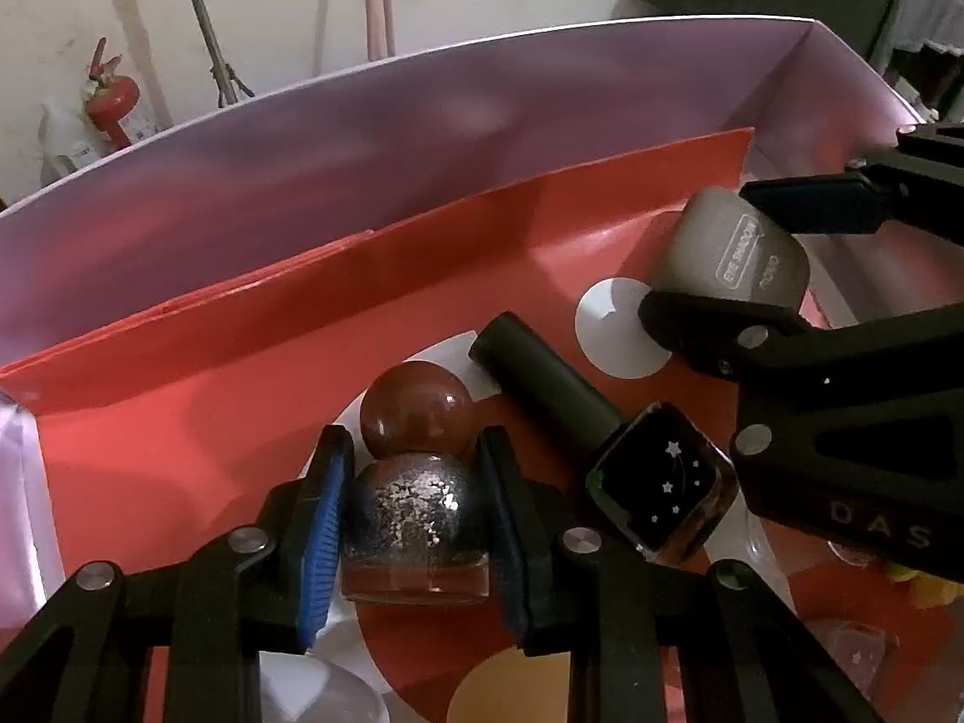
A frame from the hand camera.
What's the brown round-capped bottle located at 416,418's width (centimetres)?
approximately 2.4 centimetres
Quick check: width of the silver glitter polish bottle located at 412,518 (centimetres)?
approximately 2.5 centimetres
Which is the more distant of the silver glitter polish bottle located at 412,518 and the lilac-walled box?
the lilac-walled box
